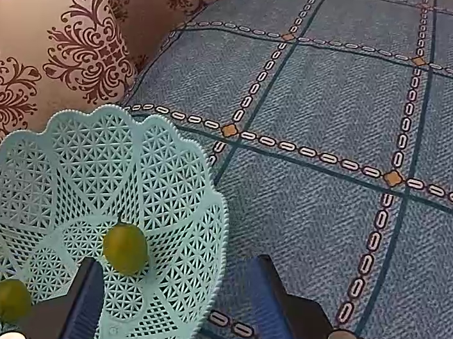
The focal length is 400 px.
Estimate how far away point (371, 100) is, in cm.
27.7
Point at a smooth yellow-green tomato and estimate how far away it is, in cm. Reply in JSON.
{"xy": [124, 247], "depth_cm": 23.0}
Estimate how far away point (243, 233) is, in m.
0.246
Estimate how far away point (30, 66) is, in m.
0.377
